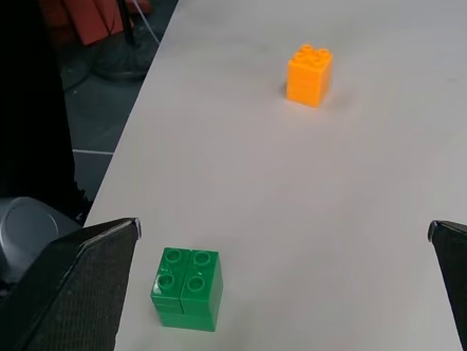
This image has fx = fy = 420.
viewer distance to the orange-yellow cube - 34.5 cm
the orange-yellow cube physical width - 3.8 cm
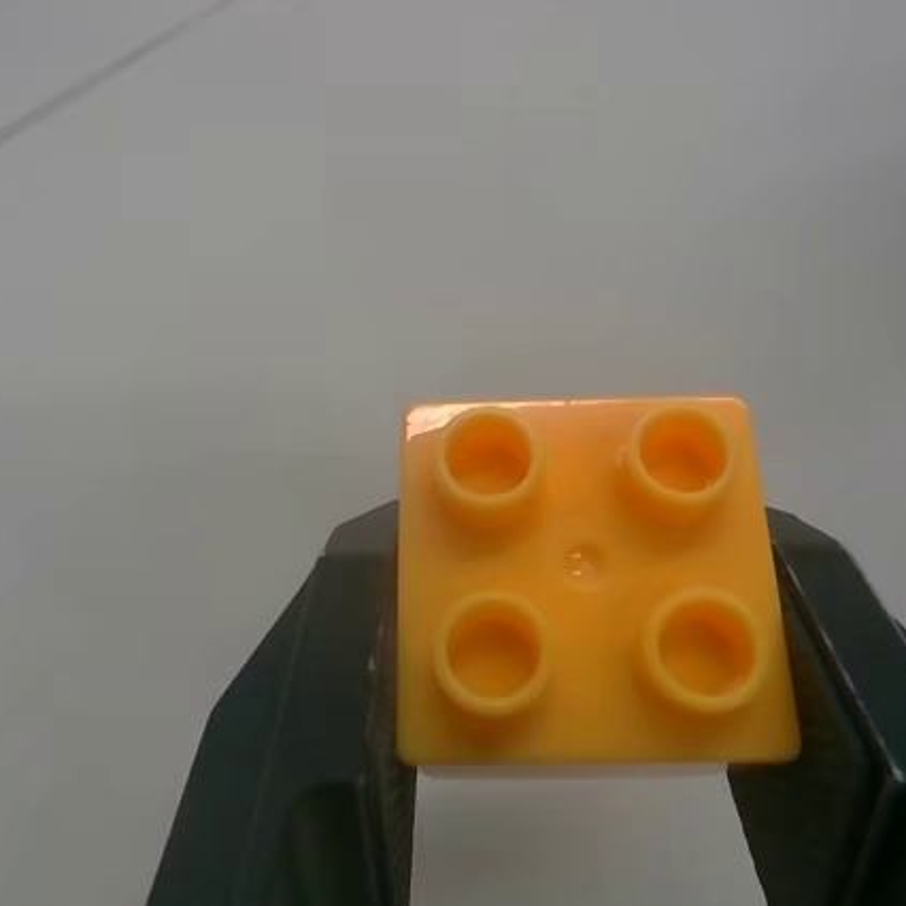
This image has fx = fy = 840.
viewer distance to the orange-yellow cube - 7.3 cm
